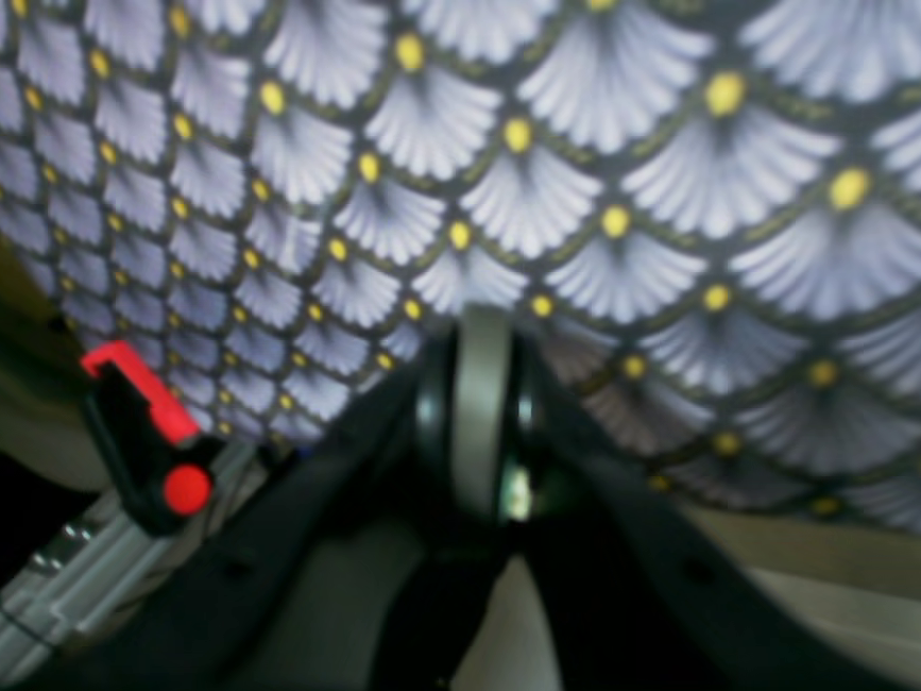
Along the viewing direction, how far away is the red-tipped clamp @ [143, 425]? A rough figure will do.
11 inches
